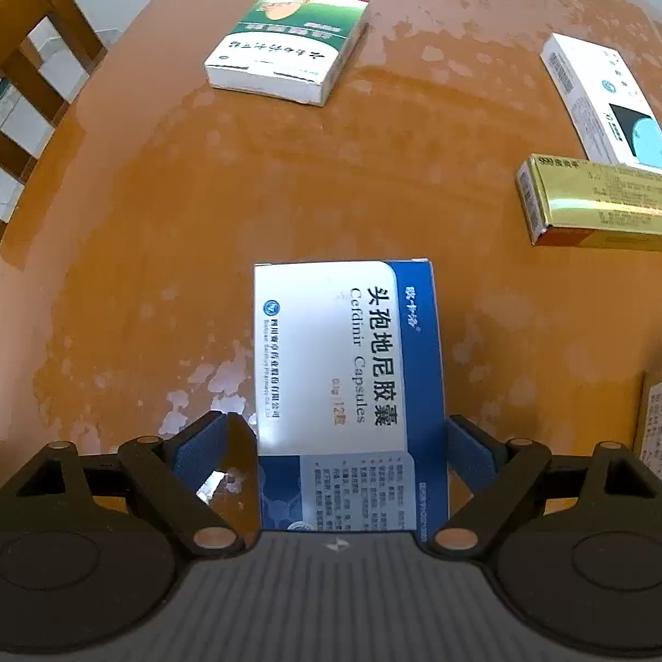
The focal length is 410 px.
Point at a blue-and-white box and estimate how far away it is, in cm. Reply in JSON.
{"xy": [349, 363], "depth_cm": 12.3}
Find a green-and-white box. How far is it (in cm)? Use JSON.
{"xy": [291, 47], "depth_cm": 16.5}
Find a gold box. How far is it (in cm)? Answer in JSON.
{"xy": [584, 204], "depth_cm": 14.9}
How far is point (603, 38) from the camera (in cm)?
20.9
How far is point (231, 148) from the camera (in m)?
0.173
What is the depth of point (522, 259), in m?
0.166
